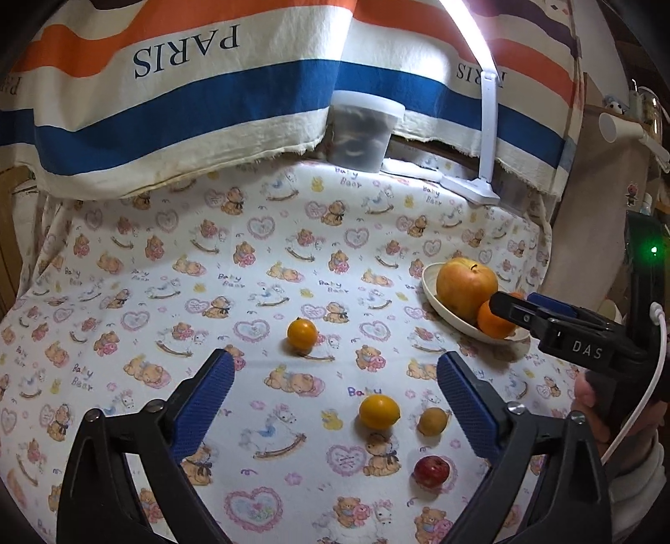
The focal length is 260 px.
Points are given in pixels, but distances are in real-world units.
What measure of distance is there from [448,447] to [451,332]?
16.3cm

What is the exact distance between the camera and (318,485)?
12.9cm

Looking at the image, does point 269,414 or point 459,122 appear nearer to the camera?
point 269,414

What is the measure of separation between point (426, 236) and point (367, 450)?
1.053ft

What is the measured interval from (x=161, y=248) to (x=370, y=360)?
0.301 metres

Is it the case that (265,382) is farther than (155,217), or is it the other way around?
(155,217)

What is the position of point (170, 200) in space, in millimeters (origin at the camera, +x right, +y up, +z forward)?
(-210, 101, 271)

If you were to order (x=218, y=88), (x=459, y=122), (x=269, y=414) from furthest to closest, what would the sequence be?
(x=459, y=122) > (x=218, y=88) > (x=269, y=414)

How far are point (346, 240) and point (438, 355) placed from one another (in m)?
0.197

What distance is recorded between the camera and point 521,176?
34.3cm

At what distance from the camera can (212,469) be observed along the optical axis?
0.121 m

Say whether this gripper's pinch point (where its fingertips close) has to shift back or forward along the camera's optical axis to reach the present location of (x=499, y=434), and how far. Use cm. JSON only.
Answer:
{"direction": "back", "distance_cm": 7.8}

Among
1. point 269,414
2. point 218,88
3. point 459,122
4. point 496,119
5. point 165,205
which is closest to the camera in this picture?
point 269,414

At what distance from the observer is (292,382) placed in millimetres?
202

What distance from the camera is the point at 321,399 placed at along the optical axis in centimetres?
19.2

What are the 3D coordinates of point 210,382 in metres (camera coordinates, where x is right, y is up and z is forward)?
(-0.043, -0.036, 0.077)

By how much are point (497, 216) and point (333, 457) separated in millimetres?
452

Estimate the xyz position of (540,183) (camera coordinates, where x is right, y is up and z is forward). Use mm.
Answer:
(371, 172, 326)

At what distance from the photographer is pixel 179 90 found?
17.8 cm

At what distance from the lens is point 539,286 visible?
1.459 feet

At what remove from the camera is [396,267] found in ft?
1.292

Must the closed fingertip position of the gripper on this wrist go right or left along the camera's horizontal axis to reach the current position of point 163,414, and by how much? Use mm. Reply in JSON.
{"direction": "left", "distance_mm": 48}

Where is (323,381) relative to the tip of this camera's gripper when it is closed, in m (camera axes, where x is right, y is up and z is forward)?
(-0.009, -0.053, 0.078)

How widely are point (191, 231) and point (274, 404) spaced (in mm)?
244

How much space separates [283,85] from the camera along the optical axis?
0.210m

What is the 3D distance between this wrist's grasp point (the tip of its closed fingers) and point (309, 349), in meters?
0.114
